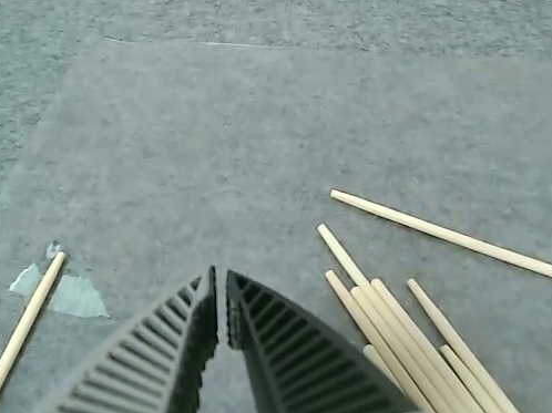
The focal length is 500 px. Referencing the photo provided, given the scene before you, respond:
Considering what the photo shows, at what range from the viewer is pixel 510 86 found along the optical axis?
1.121 feet

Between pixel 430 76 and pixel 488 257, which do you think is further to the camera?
pixel 430 76

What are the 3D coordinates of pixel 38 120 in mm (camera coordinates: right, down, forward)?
(-153, -56, 317)

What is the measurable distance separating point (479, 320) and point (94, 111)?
25.7cm

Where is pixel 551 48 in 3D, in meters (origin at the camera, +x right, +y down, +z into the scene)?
(0.199, -0.114, 0.369)

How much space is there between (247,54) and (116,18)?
11.6 cm

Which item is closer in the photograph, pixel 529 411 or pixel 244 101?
pixel 529 411

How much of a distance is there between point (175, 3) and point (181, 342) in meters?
0.368

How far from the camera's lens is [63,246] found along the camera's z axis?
0.848 feet

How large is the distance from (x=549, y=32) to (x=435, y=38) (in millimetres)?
87

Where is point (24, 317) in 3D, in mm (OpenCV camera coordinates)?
(-117, 52, 230)

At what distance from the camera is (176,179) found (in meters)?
0.287

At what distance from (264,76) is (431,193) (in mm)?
141

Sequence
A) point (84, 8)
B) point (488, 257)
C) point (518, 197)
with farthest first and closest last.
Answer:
point (84, 8) → point (518, 197) → point (488, 257)

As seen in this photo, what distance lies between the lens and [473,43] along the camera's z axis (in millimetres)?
373

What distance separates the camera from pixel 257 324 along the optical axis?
0.354ft

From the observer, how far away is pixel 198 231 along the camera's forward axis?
0.265m

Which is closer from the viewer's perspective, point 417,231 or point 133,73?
point 417,231

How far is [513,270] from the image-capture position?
253 mm

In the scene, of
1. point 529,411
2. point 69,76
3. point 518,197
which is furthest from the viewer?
point 69,76

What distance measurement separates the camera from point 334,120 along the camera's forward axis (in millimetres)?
320

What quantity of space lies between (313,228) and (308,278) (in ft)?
0.101

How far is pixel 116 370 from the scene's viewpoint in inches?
3.58
